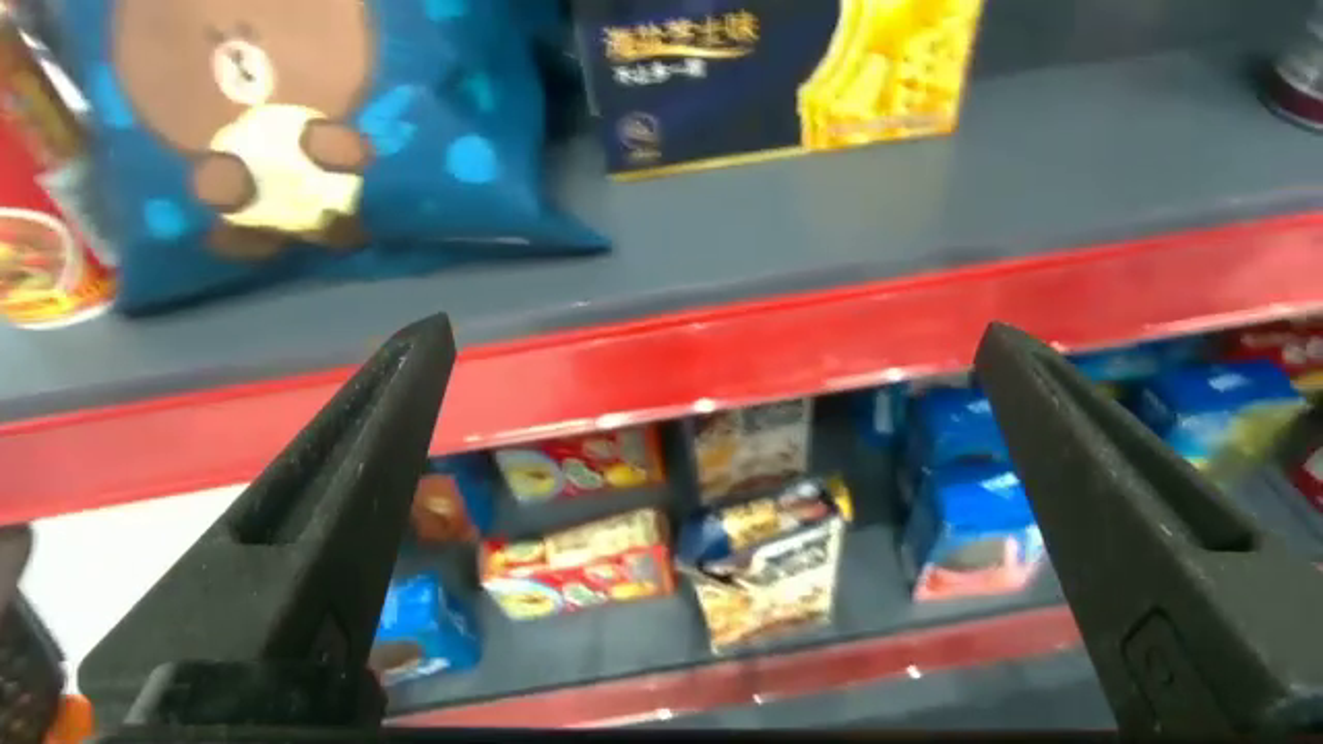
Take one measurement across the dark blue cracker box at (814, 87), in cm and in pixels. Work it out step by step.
True size ≈ 15.2 cm
Endpoints: (590, 87), (962, 87)
Size in the image = 962 - 590 = 372 px
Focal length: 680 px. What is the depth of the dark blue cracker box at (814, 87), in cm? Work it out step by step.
Depth = focal length × true size / size in the image = 680 × 15.2 / 372 = 27.8 cm
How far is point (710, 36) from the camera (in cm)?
24.8
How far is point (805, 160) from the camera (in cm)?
28.8
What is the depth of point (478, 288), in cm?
24.7
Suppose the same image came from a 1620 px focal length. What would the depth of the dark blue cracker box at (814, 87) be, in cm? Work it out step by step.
Depth = focal length × true size / size in the image = 1620 × 15.2 / 372 = 66.2 cm
